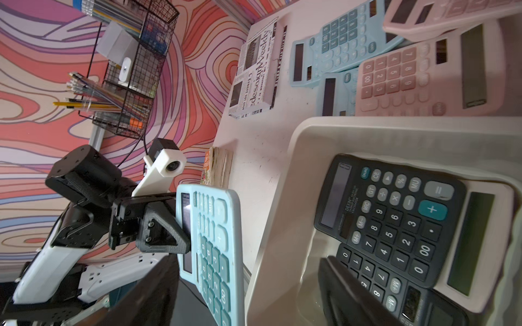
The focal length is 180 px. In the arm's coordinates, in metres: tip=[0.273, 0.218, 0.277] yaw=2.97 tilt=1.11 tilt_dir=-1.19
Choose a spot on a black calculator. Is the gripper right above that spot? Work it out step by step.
Black calculator: pixel (388, 208)
Where the gripper would land: (377, 256)
Offset right in the image ≈ 0.024 m
Offset up in the image ≈ 0.053 m
Image right, in the arm's axes = (cos(yaw), sin(yaw)) = (cos(2.97), sin(2.97)) = (-0.985, 0.171)
Image up, in the arm's axes = (-sin(yaw), cos(yaw)) = (-0.171, -0.985)
Move = offset right × image right + offset up × image up = 0.024 × (-0.985, 0.171) + 0.053 × (-0.171, -0.985) = (-0.033, -0.048) m
Target = tip + move = (0.273, 0.218) + (-0.033, -0.048) = (0.240, 0.170) m
Distance to move = √((-0.033)² + (-0.048)²) = 0.058 m
Lined up (within 0.02 m)? 0.058 ≥ 0.02, so no
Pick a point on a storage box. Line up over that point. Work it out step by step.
Storage box: pixel (441, 140)
Where the gripper would land: (377, 256)
Offset right in the image ≈ 0.089 m
Offset up in the image ≈ 0.089 m
Image right, in the arm's axes = (cos(yaw), sin(yaw)) = (cos(2.97), sin(2.97)) = (-0.985, 0.171)
Image up, in the arm's axes = (-sin(yaw), cos(yaw)) = (-0.171, -0.985)
Move = offset right × image right + offset up × image up = 0.089 × (-0.985, 0.171) + 0.089 × (-0.171, -0.985) = (-0.103, -0.072) m
Target = tip + move = (0.273, 0.218) + (-0.103, -0.072) = (0.170, 0.146) m
Distance to move = √((-0.103)² + (-0.072)²) = 0.126 m
Already lined up (within 0.02 m)? 0.126 ≥ 0.02, so no
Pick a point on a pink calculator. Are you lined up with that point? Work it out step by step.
Pink calculator: pixel (443, 76)
Where the gripper would land: (377, 256)
Offset right in the image ≈ 0.119 m
Offset up in the image ≈ 0.201 m
Image right, in the arm's axes = (cos(yaw), sin(yaw)) = (cos(2.97), sin(2.97)) = (-0.985, 0.171)
Image up, in the arm's axes = (-sin(yaw), cos(yaw)) = (-0.171, -0.985)
Move = offset right × image right + offset up × image up = 0.119 × (-0.985, 0.171) + 0.201 × (-0.171, -0.985) = (-0.152, -0.178) m
Target = tip + move = (0.273, 0.218) + (-0.152, -0.178) = (0.121, 0.040) m
Distance to move = √((-0.152)² + (-0.178)²) = 0.234 m
Lined up (within 0.02 m)? 0.234 ≥ 0.02, so no
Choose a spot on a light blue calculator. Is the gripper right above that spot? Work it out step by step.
Light blue calculator: pixel (352, 38)
Where the gripper would land: (377, 256)
Offset right in the image ≈ 0.038 m, after correcting for the viewing angle (in raw pixels, the point is left of the landing spot)
Offset up in the image ≈ 0.351 m
Image right, in the arm's axes = (cos(yaw), sin(yaw)) = (cos(2.97), sin(2.97)) = (-0.985, 0.171)
Image up, in the arm's axes = (-sin(yaw), cos(yaw)) = (-0.171, -0.985)
Move = offset right × image right + offset up × image up = 0.038 × (-0.985, 0.171) + 0.351 × (-0.171, -0.985) = (-0.097, -0.339) m
Target = tip + move = (0.273, 0.218) + (-0.097, -0.339) = (0.176, -0.121) m
Distance to move = √((-0.097)² + (-0.339)²) = 0.353 m
Lined up (within 0.02 m)? 0.353 ≥ 0.02, so no
